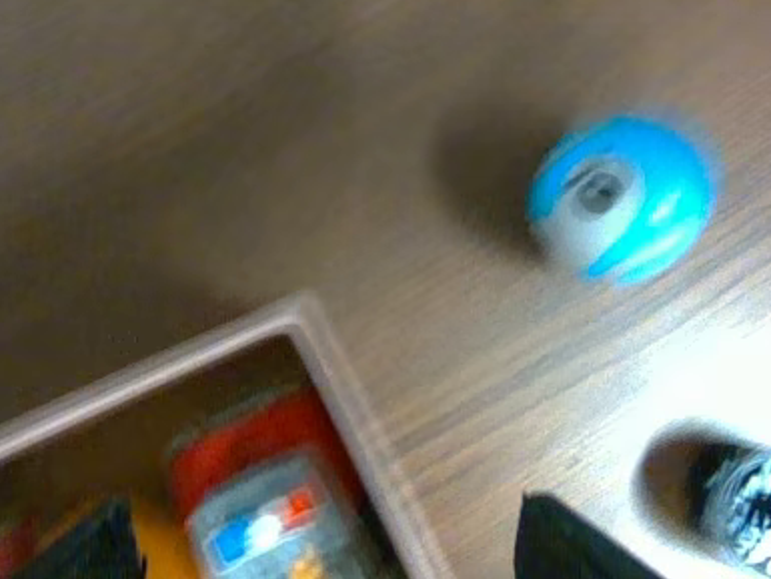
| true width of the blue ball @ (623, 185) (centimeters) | 5.7 |
